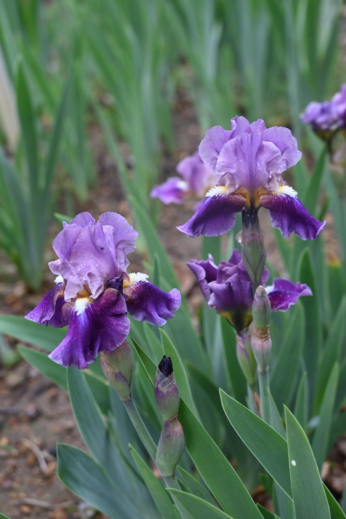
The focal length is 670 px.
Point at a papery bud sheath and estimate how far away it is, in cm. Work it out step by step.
Position in the image: (166, 389)
Opposite edges: (164, 355), (168, 418)
Size in pixels = sqrt((168 - 164)^2 + (418 - 355)^2) = 63 px
Real size: about 4.2 cm
Depth = focal length * real size / size in pixels = 670 * 4.2 / 63 = 44.7 cm
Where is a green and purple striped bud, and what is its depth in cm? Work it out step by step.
Position in the image: (169, 418)
Opposite edges: (164, 355), (170, 475)
Size in pixels = sqrt((170 - 164)^2 + (475 - 355)^2) = 120 px
Real size: about 8.2 cm
Depth = focal length * real size / size in pixels = 670 * 8.2 / 120 = 45.8 cm
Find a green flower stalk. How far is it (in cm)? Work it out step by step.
Position in the image: (262, 344)
Opposite edges: (260, 285), (267, 422)
Size in pixels = sqrt((267 - 260)^2 + (422 - 285)^2) = 137 px
Real size: about 9.8 cm
Depth = focal length * real size / size in pixels = 670 * 9.8 / 137 = 47.9 cm
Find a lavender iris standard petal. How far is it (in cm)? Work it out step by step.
Position in the image: (92, 252)
Opposite edges: (65, 298), (124, 218)
Size in pixels = sqrt((124 - 65)^2 + (298 - 218)^2) = 99 px
Real size: about 6.4 cm
Depth = focal length * real size / size in pixels = 670 * 6.4 / 99 = 43.3 cm
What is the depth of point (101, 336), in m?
0.41
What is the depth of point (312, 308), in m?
0.66
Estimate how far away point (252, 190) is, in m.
0.47
